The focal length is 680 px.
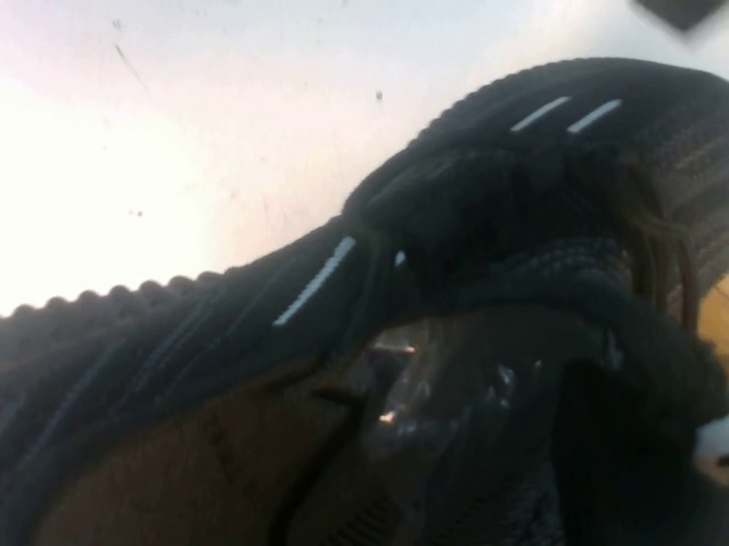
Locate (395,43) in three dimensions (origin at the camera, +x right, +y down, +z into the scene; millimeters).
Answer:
(21, -124, 359)

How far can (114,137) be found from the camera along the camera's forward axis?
0.31 meters

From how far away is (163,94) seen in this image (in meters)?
0.32

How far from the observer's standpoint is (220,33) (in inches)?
12.73

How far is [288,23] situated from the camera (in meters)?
0.34

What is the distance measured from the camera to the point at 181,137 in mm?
320

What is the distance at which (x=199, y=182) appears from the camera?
0.33m

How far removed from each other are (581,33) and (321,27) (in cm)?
16.2

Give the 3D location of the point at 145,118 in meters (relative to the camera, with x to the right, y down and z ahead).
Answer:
(-0.095, -0.074, 0.313)

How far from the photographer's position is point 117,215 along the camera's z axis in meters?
0.31

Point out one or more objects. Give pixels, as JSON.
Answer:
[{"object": "shoe", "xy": [228, 329]}]

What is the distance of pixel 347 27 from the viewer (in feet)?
1.14

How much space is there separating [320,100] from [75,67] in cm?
11.3

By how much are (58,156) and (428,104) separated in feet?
0.61

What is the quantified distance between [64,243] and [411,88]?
0.19m
